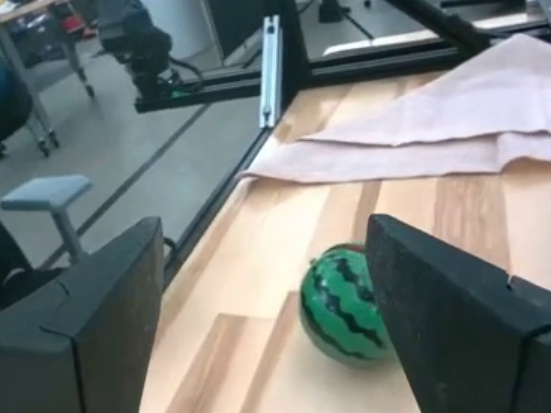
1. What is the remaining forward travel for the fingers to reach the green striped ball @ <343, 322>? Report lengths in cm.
around 9.8 cm
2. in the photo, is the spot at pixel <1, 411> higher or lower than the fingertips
lower
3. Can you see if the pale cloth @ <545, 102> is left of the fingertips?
no
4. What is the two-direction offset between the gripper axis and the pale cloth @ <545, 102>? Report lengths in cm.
28.0 cm to the right and 5.7 cm down
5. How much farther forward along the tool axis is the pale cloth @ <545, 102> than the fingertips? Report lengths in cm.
around 32.1 cm
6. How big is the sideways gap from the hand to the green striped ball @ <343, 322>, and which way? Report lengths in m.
0.050 m to the right
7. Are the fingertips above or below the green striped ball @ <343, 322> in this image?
above
